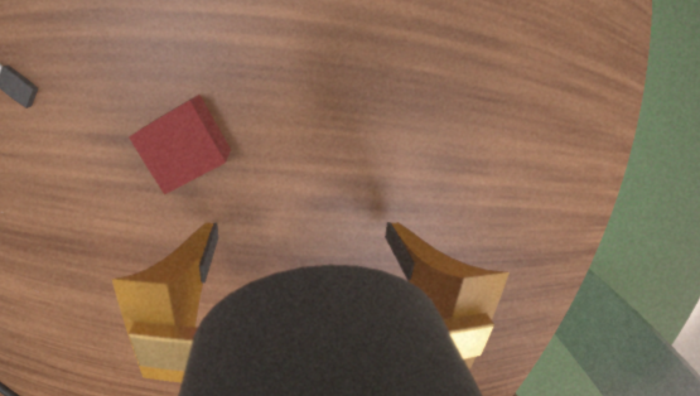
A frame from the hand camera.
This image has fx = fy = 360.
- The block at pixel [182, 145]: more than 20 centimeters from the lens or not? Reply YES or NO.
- NO
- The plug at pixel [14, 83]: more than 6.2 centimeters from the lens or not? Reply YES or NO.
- YES
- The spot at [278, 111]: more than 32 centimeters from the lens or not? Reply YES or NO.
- NO
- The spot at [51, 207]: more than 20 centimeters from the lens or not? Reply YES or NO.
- NO
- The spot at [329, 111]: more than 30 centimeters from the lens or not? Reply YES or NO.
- NO
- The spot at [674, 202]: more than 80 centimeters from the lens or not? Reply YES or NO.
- YES
